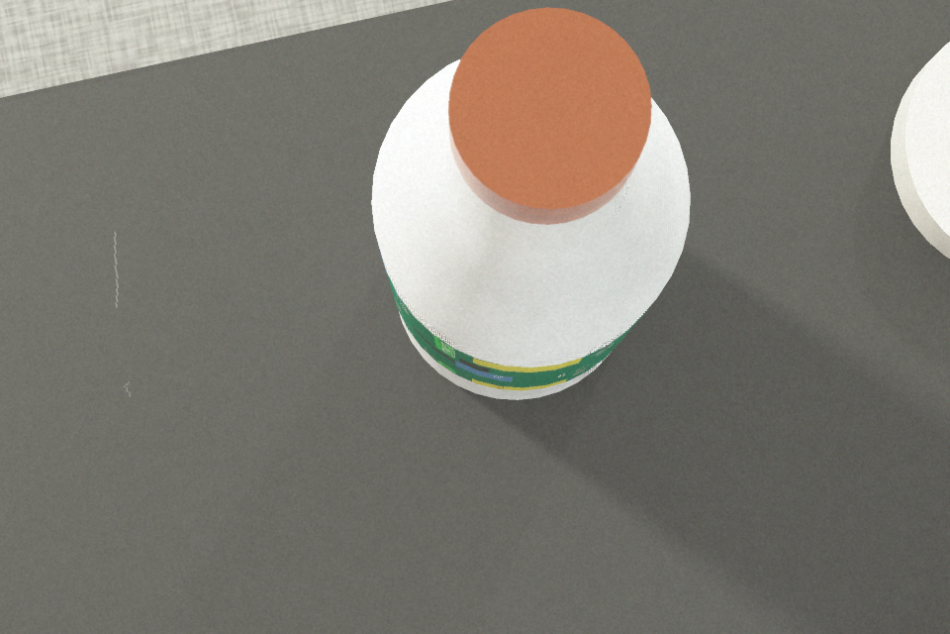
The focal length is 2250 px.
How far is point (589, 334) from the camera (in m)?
0.415
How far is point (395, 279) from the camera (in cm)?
42.1
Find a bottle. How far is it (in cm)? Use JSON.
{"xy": [529, 205], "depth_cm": 32.9}
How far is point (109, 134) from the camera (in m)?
0.563
